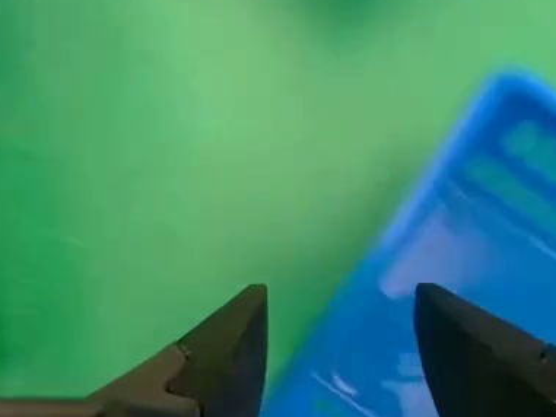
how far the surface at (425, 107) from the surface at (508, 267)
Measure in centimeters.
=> About 6.5 centimeters.
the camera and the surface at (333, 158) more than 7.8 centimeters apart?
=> Yes.
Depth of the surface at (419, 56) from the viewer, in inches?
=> 6.9 inches, roughly.
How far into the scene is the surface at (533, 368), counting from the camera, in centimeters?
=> Approximately 6.5 centimeters.
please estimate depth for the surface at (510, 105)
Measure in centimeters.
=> Roughly 13.1 centimeters.
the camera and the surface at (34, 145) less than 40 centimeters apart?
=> Yes.
